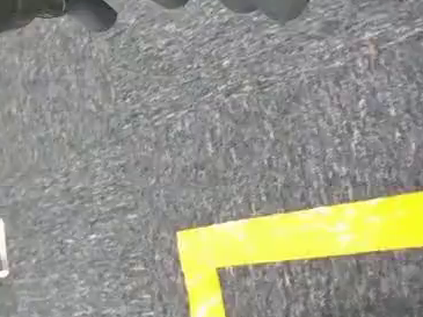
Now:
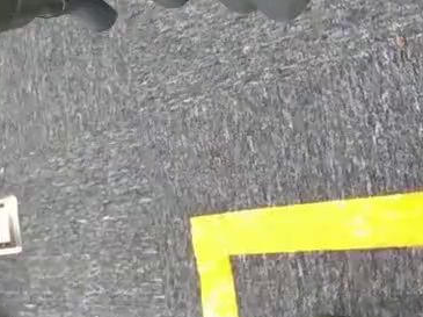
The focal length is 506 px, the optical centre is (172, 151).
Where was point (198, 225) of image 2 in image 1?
[185, 239]
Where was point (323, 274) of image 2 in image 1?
[310, 282]
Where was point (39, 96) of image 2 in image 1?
[24, 118]
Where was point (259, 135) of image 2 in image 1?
[241, 147]
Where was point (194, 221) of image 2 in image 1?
[180, 235]
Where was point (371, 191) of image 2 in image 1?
[352, 196]
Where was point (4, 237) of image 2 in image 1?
out of view
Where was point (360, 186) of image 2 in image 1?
[342, 192]
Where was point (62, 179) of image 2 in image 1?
[48, 199]
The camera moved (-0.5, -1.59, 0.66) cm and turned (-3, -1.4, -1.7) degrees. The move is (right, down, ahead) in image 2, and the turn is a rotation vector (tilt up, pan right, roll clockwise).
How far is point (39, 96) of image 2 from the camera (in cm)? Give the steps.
Same point in image 1: (24, 118)
Lens distortion: small
With the camera's turn undone = (24, 118) rotated by (3, 1.4, 1.7) degrees = (38, 87)
Parallax in y = 87 - 96 = -9 px, too small to triangulate
Depth by eye ~ 86.5 cm
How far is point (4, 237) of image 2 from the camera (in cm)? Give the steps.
Same point in image 1: out of view, so can't triangulate
Depth by eye ~ 93.2 cm
